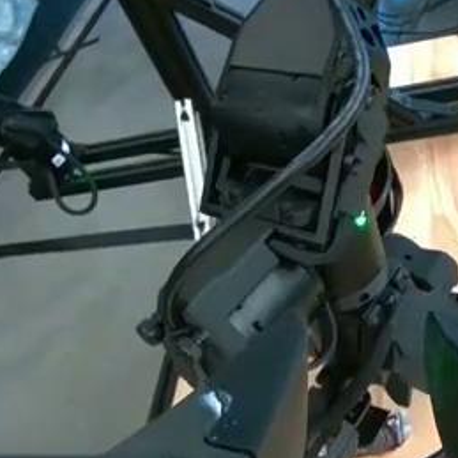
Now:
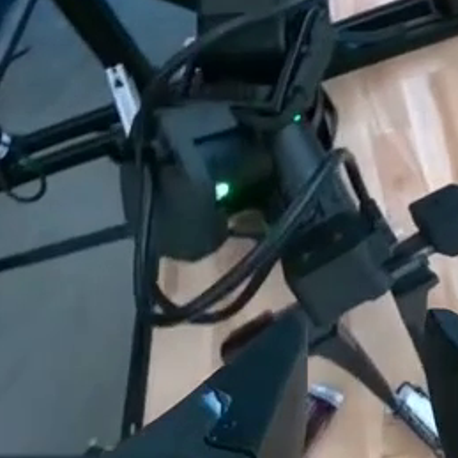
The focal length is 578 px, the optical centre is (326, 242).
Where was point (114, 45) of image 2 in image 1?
[184, 78]
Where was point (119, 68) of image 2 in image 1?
[187, 102]
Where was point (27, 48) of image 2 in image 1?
[97, 37]
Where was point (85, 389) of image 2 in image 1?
[97, 386]
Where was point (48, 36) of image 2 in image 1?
[119, 30]
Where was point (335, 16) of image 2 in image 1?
[406, 80]
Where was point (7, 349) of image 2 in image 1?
[29, 331]
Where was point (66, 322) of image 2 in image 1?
[90, 315]
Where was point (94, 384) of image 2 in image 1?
[106, 383]
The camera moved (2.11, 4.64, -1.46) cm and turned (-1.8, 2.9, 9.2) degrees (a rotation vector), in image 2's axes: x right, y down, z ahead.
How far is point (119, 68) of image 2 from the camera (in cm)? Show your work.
In image 1: (187, 102)
Lens distortion: small
Corrected for the turn = (187, 102) rotated by (1.8, -2.9, -9.2) degrees = (132, 108)
Shift in y = 108 − 68 = 40 px
Pixels from centre = 108 − 242 = -134 px
Depth = (focal length × move down − pixels from centre × move ahead) ÷ shift = (578 × 4.64 − (-134) × (-1.46)) ÷ 40 = (2681.92 − 195.64) ÷ 40 = 2486.28 ÷ 40 = 62.2 cm
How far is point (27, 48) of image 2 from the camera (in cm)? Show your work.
In image 1: (97, 37)
Lens distortion: small
Corrected for the turn = (97, 37) rotated by (1.8, -2.9, -9.2) degrees = (27, 55)
Shift in y = 55 − 48 = 7 px, too small to triangulate
Depth by eye ≈ 281.6 cm
